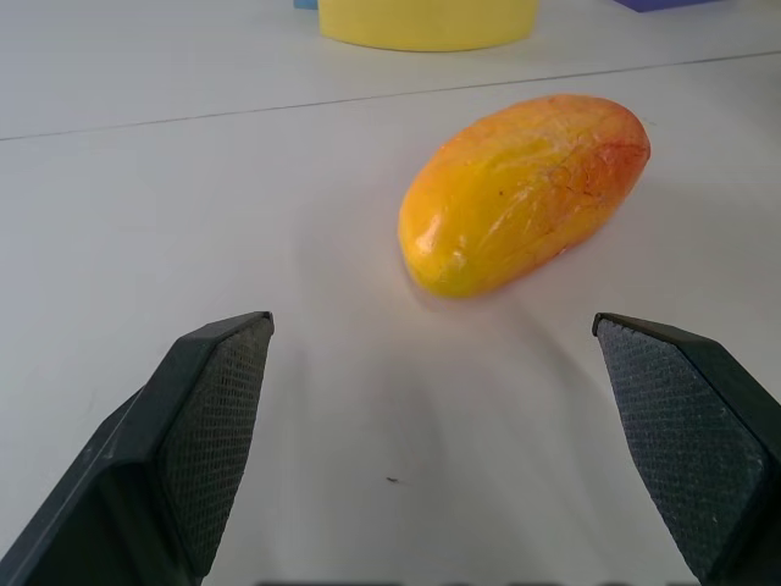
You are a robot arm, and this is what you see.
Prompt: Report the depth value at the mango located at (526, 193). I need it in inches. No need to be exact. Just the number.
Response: 5

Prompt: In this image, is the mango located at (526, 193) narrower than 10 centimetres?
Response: yes

